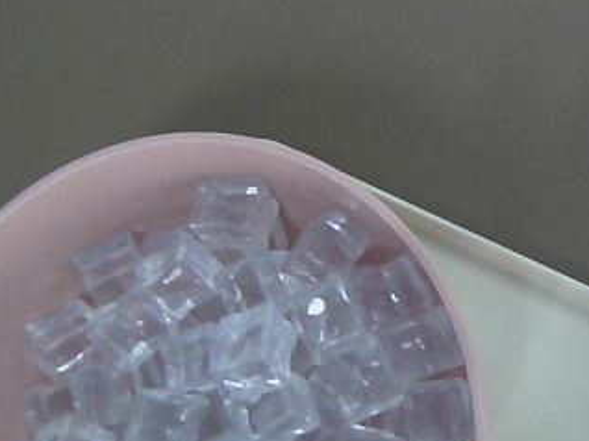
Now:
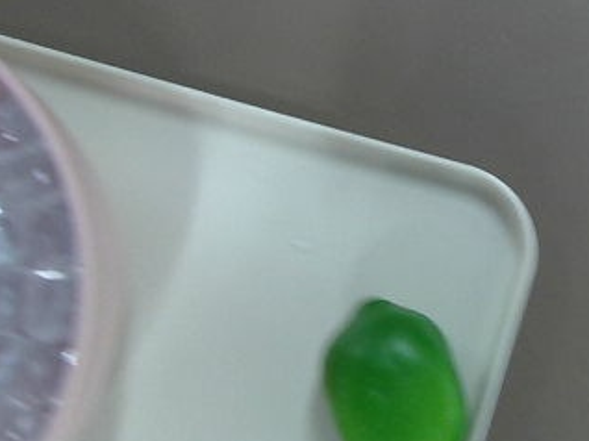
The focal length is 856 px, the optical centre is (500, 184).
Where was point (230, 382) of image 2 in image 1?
out of view
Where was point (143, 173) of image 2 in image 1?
[472, 338]
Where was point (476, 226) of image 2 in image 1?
out of view
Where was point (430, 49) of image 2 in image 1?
out of view
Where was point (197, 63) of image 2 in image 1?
[536, 236]
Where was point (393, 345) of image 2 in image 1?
out of view
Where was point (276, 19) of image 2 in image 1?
out of view
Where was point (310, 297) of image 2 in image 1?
out of view
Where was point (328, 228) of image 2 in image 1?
out of view
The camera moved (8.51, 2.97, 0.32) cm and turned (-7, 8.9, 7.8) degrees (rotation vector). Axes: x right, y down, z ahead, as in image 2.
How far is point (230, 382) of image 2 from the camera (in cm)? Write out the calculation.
Match in image 1: out of view, so can't triangulate
Depth by eye ~ 34.3 cm
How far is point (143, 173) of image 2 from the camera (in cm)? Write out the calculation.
Match in image 1: (472, 338)
Lens distortion: small
With the camera's turn undone = (472, 338) rotated by (7, -8.9, -7.8) degrees = (353, 245)
Shift in x = 353 - 143 = 210 px
Pixels from centre = 353 - 500 = -147 px
Depth = (focal length * move right - pixels from centre * move ahead) / shift = (856 * 8.51 - (-147) * 0.32) / 210 = (7284.56 - (-47.04)) / 210 = 7331.6 / 210 = 34.9 cm
